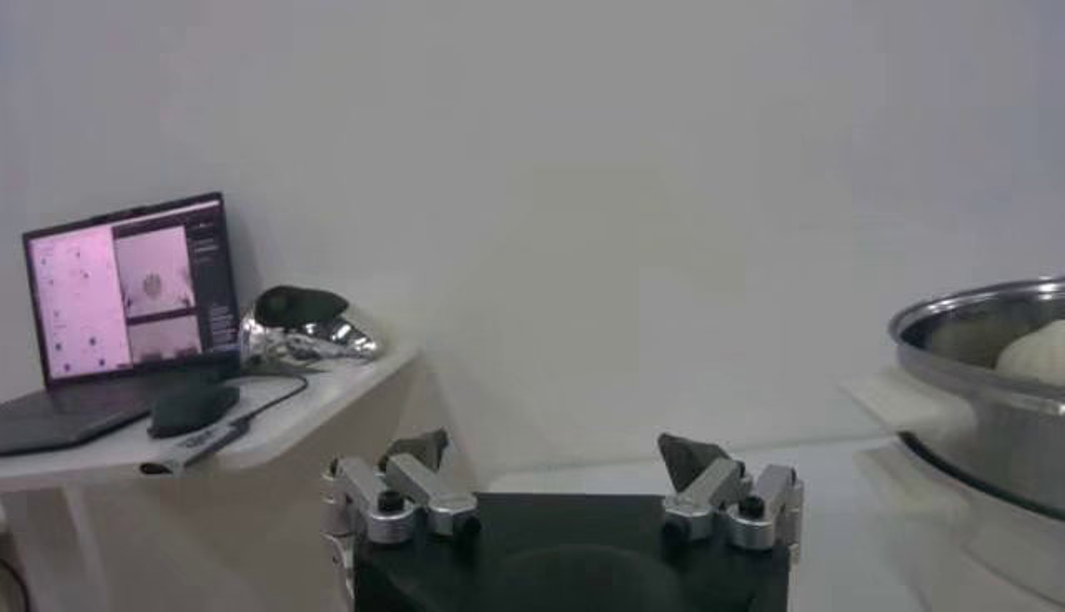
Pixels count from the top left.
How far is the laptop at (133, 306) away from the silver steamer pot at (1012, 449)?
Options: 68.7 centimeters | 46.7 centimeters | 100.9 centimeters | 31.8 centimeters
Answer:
100.9 centimeters
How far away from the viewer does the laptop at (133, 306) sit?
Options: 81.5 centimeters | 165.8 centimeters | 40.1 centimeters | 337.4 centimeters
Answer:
81.5 centimeters
